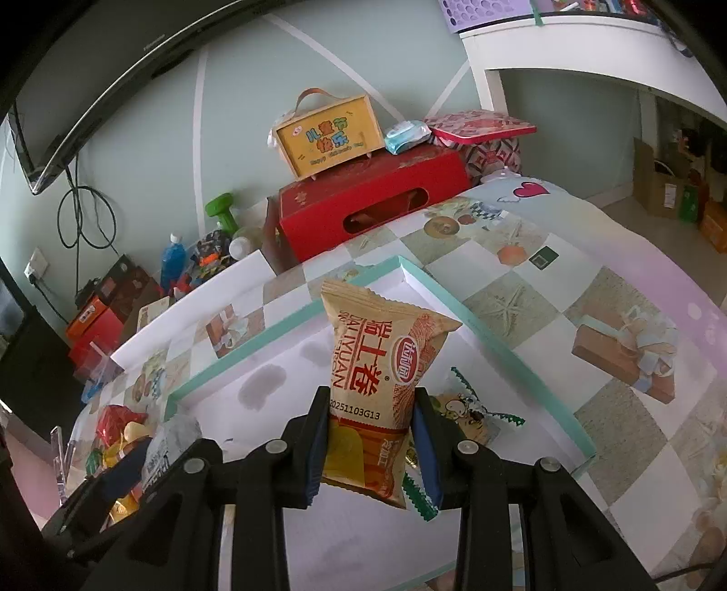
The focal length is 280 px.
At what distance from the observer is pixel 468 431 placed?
0.137 metres

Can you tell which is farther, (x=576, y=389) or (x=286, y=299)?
(x=286, y=299)

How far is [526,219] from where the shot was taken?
257 mm

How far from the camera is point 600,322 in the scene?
0.156 meters

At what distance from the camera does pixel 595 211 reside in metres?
0.241

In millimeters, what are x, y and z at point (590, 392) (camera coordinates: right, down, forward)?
(147, 47, 137)

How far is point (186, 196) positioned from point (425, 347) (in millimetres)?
705

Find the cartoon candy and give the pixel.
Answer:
(461, 412)

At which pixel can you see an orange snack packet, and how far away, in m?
[382,387], 0.104 m

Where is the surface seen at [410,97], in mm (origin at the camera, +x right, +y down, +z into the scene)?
(105, -548, 522)

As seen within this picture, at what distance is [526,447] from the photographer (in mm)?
137

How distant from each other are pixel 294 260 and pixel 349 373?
1.250 feet

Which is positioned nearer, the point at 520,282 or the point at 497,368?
the point at 497,368

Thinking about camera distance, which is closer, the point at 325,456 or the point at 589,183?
the point at 325,456

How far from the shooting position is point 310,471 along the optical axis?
7.3 centimetres

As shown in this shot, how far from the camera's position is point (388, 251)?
1.052ft

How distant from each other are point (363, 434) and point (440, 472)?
0.038 metres

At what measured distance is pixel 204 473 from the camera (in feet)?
0.202

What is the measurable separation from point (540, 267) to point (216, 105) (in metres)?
0.690
